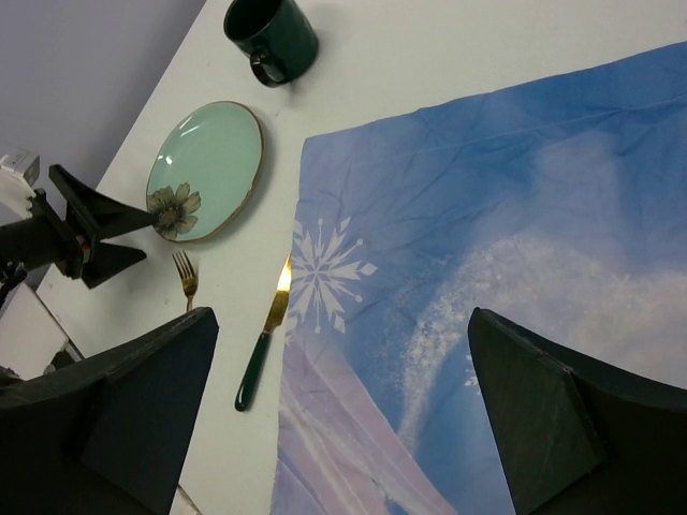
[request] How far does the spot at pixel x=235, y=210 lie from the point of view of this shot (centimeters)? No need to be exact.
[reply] 50 centimeters, roughly.
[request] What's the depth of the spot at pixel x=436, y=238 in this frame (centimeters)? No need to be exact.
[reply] Maybe 38 centimeters.
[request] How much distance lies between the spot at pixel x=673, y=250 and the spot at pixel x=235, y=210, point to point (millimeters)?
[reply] approx 418 millimeters
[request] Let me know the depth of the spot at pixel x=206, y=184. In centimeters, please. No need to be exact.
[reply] I'd say 56 centimeters.
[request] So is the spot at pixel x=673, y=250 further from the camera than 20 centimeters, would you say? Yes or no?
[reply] Yes
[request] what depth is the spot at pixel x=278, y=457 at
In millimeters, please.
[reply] Roughly 395 millimeters.
